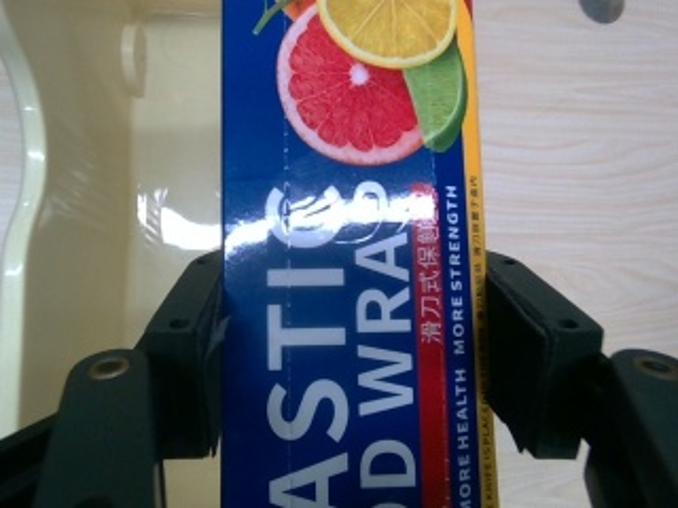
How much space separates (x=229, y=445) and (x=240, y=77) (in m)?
0.071

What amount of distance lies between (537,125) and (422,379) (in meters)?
0.394

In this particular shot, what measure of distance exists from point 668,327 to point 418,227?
0.453 metres

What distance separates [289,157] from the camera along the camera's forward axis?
0.294 feet

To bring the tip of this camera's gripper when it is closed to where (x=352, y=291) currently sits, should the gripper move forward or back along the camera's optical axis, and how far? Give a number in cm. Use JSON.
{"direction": "back", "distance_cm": 2.6}

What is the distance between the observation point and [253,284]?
0.283 feet

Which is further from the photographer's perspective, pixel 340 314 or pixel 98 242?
pixel 98 242

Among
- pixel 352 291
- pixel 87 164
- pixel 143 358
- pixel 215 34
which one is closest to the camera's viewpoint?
pixel 143 358

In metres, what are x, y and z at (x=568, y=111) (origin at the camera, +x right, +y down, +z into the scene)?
(0.206, -0.129, 0.429)

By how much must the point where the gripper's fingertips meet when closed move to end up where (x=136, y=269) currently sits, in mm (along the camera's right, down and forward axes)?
(-151, 4, 216)

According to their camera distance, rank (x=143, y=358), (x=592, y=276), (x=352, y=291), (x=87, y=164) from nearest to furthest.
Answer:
(x=143, y=358), (x=352, y=291), (x=87, y=164), (x=592, y=276)

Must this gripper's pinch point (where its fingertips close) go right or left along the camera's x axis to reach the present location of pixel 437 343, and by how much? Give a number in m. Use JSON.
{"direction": "right", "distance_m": 0.017}

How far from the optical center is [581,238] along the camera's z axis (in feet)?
1.387

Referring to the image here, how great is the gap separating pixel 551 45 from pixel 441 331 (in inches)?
17.06

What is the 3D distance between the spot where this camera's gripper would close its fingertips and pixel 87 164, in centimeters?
20.9

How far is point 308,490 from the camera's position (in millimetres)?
82

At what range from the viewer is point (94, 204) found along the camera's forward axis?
262 mm

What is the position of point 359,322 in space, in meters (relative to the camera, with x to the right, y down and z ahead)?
(0.004, 0.013, 0.087)

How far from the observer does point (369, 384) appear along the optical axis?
85mm

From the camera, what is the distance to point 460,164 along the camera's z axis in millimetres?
94

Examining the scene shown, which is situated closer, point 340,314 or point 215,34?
point 340,314

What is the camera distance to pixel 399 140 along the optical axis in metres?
0.092

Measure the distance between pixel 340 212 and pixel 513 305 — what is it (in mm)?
35

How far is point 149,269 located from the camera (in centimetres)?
33.4

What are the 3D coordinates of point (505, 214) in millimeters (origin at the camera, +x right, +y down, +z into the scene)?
(142, -34, 407)

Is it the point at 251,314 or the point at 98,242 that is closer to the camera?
the point at 251,314

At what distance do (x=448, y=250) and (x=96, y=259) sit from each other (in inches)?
9.52
